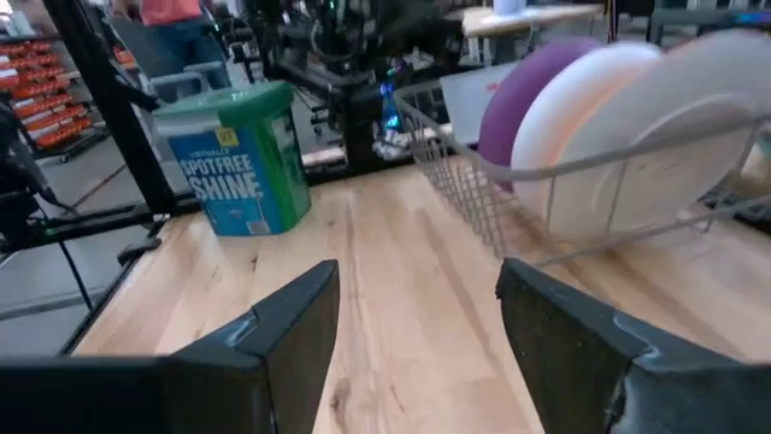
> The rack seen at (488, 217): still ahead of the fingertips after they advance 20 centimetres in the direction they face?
Yes.
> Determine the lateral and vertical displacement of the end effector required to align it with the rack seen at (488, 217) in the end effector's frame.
Right: 12.2 centimetres; down: 12.0 centimetres.
